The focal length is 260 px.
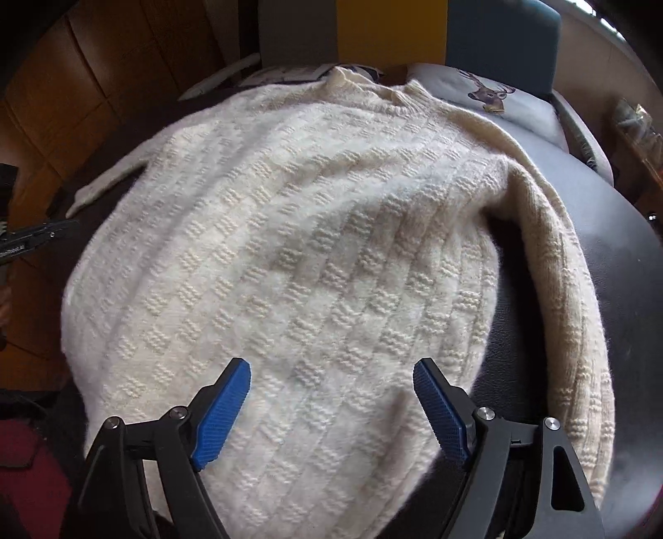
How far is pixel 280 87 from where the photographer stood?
289 mm

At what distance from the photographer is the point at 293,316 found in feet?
0.458

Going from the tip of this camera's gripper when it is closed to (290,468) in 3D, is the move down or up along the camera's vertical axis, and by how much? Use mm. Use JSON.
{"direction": "down", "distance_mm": 51}

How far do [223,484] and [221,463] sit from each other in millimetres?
13

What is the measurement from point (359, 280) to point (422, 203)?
0.223 feet

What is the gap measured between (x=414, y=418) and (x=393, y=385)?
20 millimetres

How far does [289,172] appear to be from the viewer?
7.54 inches

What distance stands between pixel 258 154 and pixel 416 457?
10.26 inches

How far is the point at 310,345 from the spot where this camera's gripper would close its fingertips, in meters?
0.014

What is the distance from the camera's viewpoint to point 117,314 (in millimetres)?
149

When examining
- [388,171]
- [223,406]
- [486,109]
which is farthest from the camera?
[486,109]

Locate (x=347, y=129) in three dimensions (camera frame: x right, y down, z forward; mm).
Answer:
(18, -160, 218)

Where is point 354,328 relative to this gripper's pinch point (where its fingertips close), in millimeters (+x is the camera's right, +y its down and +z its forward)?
(12, -16, 4)

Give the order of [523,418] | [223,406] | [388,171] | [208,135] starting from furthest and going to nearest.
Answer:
[208,135] → [388,171] → [523,418] → [223,406]

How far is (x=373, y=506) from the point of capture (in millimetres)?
89

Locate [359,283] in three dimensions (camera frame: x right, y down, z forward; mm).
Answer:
(17, -4, 144)

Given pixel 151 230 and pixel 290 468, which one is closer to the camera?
pixel 290 468

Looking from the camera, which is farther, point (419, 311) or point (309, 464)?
point (419, 311)

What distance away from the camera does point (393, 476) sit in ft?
0.314

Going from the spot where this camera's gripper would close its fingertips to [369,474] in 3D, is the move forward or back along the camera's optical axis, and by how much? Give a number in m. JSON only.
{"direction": "back", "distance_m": 0.031}

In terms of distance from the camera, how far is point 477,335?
12.6 cm

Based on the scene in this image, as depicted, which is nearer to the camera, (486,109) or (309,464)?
(309,464)

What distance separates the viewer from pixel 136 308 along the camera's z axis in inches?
5.79

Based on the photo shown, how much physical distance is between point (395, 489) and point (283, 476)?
55 millimetres

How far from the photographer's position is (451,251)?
0.148 m

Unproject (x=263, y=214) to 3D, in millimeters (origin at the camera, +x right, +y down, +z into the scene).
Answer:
(-48, -54, 174)

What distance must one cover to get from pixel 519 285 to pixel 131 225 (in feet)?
1.119
